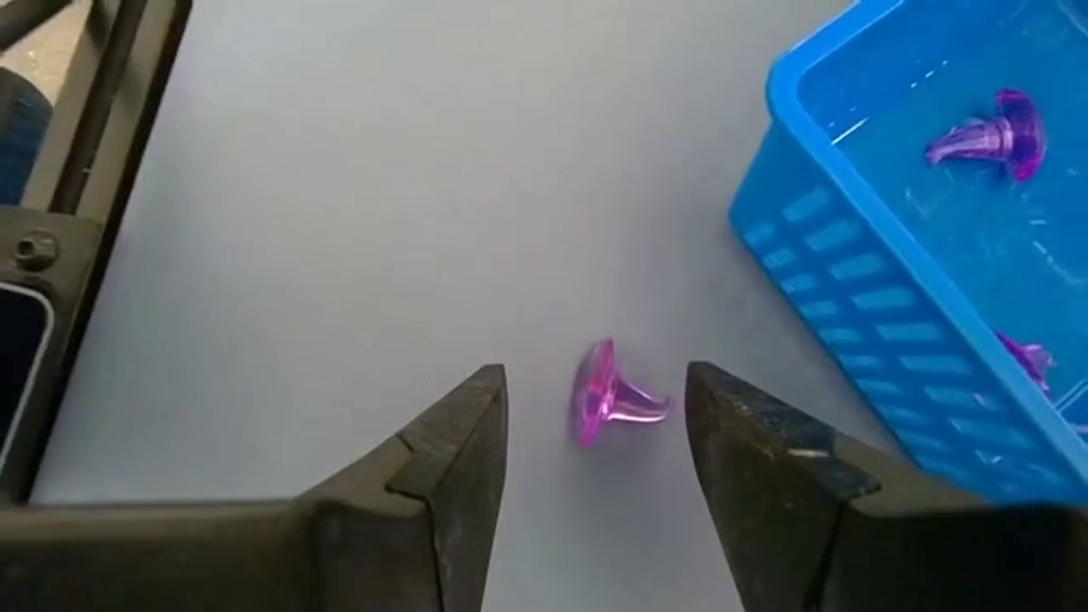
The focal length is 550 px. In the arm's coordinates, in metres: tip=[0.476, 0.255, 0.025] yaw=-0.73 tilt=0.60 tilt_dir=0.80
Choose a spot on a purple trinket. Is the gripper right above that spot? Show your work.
Purple trinket: at (609, 395)
Going straight down, the gripper lands at: (583, 403)
Gap right in the picture ≈ 0.006 m
Gap up in the picture ≈ 0.001 m
Picture right, in the arm's axes = (cos(yaw), sin(yaw)) = (cos(-0.73), sin(-0.73)) = (0.745, -0.667)
Picture up, in the arm's axes = (-sin(yaw), cos(yaw)) = (0.667, 0.745)
Move = gap right × picture right + gap up × picture up = 0.006 × (0.745, -0.667) + 0.001 × (0.667, 0.745) = (0.005, -0.003) m
Goal = tip + move = (0.476, 0.255) + (0.005, -0.003) = (0.481, 0.252) m
Distance to move = √(0.005² + (-0.003)²) = 0.006 m
Lined up (within 0.02 m)? 0.006 < 0.02, so yes
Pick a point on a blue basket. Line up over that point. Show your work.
Blue basket: at (918, 255)
Going straight down, the gripper lands at: (583, 403)
Gap right in the picture ≈ 0.043 m
Gap up in the picture ≈ 0.017 m
Picture right, in the arm's axes = (cos(yaw), sin(yaw)) = (cos(-0.73), sin(-0.73)) = (0.745, -0.667)
Picture up, in the arm's axes = (-sin(yaw), cos(yaw)) = (0.667, 0.745)
Move = gap right × picture right + gap up × picture up = 0.043 × (0.745, -0.667) + 0.017 × (0.667, 0.745) = (0.043, -0.016) m
Goal = tip + move = (0.476, 0.255) + (0.043, -0.016) = (0.519, 0.239) m
Distance to move = √(0.043² + (-0.016)²) = 0.046 m
Lined up to begin with (within 0.02 m)? 0.046 ≥ 0.02, so no
